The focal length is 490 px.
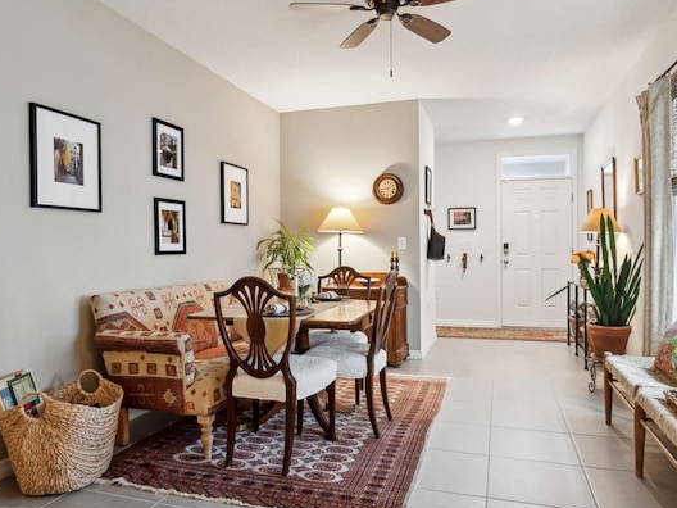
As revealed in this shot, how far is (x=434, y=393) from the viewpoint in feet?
12.0

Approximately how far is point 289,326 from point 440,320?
16.0 ft

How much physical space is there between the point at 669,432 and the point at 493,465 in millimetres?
857

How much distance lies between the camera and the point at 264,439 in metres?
2.80

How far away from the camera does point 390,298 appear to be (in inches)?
114

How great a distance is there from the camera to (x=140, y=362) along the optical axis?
8.48ft

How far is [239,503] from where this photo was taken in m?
2.10

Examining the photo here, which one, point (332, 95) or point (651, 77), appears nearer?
point (651, 77)

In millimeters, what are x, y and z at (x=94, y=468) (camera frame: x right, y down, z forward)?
(-1128, 993, 2290)

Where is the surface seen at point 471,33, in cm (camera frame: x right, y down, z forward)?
(89, -148, 326)

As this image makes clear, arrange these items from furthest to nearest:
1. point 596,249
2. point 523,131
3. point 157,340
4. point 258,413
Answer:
point 523,131 → point 596,249 → point 258,413 → point 157,340

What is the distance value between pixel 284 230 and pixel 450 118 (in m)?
2.24

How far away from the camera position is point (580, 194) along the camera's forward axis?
6322mm

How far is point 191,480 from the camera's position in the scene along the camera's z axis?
7.60 feet

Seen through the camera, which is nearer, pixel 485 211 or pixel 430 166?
pixel 430 166

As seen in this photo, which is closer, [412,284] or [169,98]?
[169,98]

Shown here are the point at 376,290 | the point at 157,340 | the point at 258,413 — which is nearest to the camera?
the point at 157,340

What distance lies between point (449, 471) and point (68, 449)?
1745 millimetres

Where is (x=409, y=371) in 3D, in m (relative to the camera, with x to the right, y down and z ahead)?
(0.63, 1.04, 4.32)

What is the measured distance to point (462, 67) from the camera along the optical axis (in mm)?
3864

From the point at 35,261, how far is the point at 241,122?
2.39m

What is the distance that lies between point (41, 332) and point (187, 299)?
0.99 m

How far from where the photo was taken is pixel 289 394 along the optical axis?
2.35 metres
